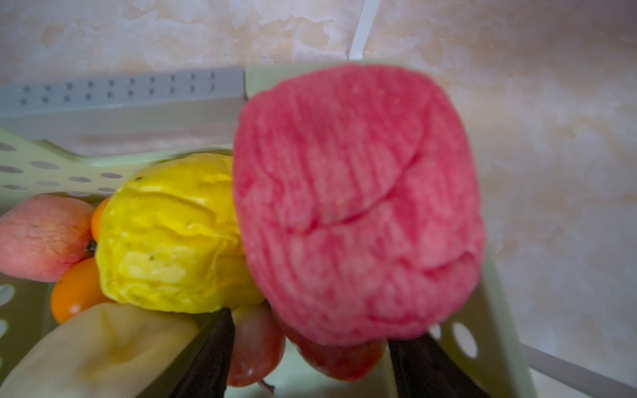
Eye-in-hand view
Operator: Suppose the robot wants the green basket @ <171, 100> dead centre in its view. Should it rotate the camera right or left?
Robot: Left
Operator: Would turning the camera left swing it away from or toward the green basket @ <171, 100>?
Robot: Toward
